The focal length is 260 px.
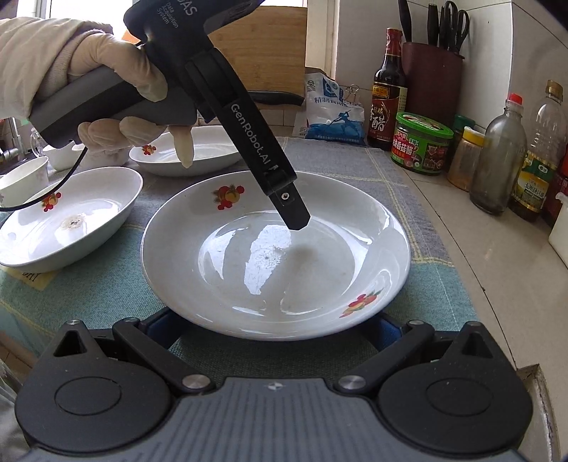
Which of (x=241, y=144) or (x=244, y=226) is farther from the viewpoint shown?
(x=244, y=226)

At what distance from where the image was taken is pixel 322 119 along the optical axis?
444 millimetres

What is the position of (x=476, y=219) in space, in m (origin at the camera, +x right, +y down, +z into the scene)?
(0.256, -0.031, 0.263)

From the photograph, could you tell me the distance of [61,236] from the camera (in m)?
0.21

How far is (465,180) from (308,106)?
317 millimetres

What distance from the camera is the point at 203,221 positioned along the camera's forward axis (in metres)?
0.22

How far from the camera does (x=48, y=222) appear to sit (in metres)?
0.23

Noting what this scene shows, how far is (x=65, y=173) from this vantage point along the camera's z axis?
35.1cm

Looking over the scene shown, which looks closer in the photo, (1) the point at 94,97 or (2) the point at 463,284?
(1) the point at 94,97

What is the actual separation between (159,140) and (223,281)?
32.0cm

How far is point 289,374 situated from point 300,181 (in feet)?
0.57

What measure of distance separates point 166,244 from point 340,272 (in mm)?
125

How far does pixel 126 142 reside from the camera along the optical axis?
0.15 meters

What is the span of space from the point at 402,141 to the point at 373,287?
325 mm

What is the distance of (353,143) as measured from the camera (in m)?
0.45

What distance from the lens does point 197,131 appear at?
1.334 feet

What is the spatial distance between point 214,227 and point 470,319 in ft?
0.71

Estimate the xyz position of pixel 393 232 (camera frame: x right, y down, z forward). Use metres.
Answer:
(0.080, -0.007, 0.165)

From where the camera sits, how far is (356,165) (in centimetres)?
36.2

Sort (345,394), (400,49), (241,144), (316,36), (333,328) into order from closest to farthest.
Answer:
(345,394)
(333,328)
(241,144)
(400,49)
(316,36)

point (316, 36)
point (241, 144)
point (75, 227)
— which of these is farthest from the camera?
point (316, 36)

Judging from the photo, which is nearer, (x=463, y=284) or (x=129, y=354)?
(x=129, y=354)

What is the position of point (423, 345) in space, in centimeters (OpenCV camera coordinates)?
(4.9, 3.3, 7.2)
